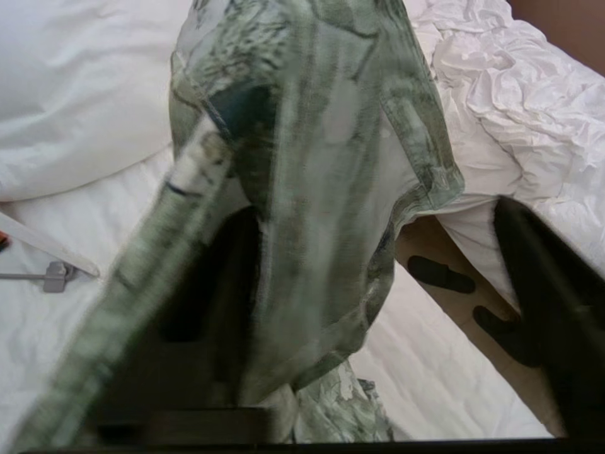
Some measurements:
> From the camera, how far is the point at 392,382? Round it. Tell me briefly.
0.63 metres.
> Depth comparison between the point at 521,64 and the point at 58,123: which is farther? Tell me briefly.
Looks like the point at 521,64.
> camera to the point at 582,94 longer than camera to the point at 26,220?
yes
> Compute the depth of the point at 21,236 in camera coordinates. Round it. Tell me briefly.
0.70 metres from the camera.
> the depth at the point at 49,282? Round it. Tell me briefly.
Maybe 0.69 metres.
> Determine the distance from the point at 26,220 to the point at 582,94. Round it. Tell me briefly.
Looks like 1.53 metres.
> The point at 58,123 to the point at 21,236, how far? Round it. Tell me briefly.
About 0.20 metres, straight-line.
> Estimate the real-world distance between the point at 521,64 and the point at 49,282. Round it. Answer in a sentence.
I get 1.37 metres.
